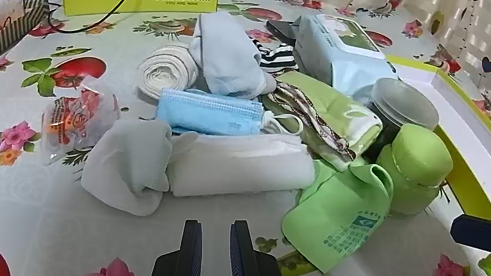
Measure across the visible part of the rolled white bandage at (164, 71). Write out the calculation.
True span: about 5.2 cm
Edges: (137, 83), (193, 59)
Apparent span = sqrt((193 - 137)^2 + (83 - 59)^2) = 61 px
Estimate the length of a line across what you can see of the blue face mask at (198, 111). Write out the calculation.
True span: about 9.4 cm
Edges: (157, 109), (274, 117)
Apparent span = sqrt((274 - 157)^2 + (117 - 109)^2) = 117 px
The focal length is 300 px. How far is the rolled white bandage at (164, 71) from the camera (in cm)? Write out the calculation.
Depth = focal length * true span / apparent span = 300 * 5.2 / 61 = 25.6 cm
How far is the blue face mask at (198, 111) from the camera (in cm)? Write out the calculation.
Depth = focal length * true span / apparent span = 300 * 9.4 / 117 = 24.1 cm
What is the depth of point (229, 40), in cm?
23.5
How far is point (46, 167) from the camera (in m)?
0.209
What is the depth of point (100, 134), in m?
0.226
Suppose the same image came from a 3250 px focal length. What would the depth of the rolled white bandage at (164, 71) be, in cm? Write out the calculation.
Depth = focal length * true span / apparent span = 3250 * 5.2 / 61 = 277.0 cm
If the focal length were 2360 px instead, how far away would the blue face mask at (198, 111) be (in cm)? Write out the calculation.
Depth = focal length * true span / apparent span = 2360 * 9.4 / 117 = 189.6 cm
